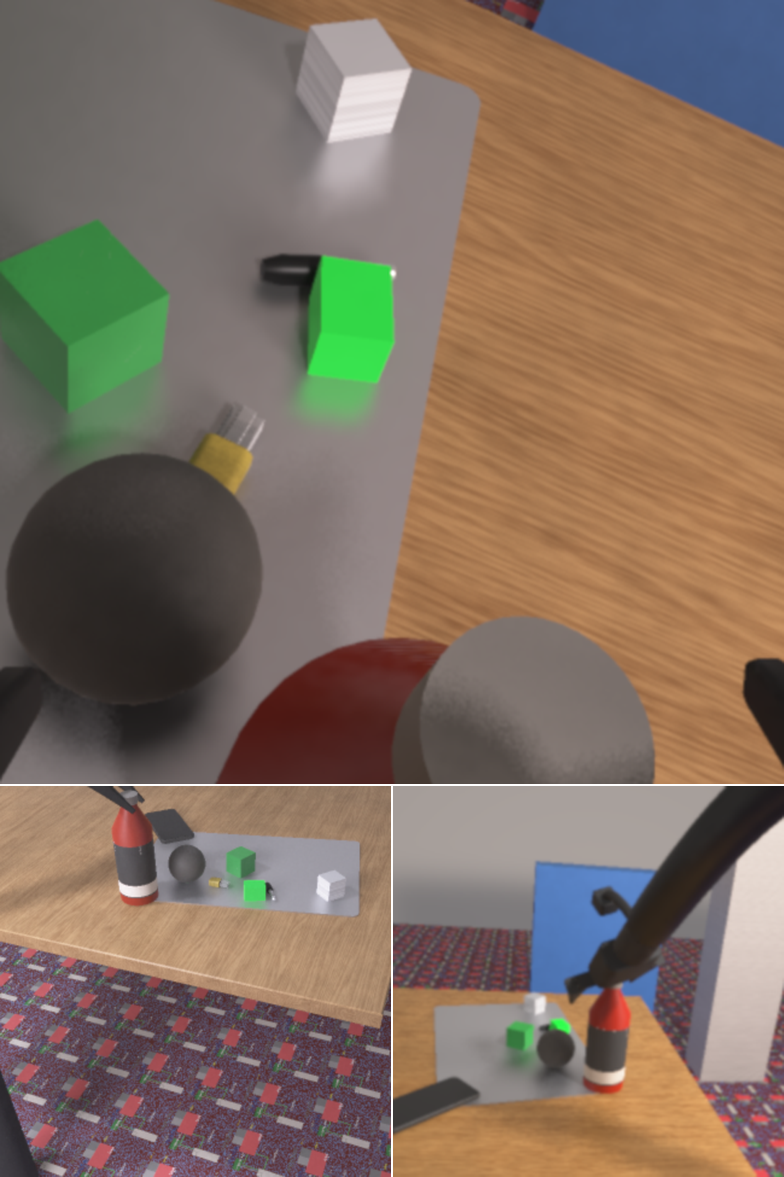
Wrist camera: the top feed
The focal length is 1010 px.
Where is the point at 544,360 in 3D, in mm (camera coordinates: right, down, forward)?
(62, -13, 406)

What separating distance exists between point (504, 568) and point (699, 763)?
88 millimetres

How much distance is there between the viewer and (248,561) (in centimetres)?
26.5

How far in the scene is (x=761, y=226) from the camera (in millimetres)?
492

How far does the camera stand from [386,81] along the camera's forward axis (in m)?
0.427

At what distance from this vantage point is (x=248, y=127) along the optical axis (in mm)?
434

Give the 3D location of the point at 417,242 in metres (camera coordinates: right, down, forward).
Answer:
(0.011, -0.063, 0.421)

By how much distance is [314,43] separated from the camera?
428 millimetres

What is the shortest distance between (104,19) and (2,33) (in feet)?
0.146

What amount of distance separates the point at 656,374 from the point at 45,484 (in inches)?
9.57

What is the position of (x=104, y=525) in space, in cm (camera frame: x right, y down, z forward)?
(-7.0, 3.3, 24.7)

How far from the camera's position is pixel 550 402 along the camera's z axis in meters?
0.394

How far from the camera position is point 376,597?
0.326m

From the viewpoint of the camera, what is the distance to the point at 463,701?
0.120m

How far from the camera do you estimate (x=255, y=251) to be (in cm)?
39.6
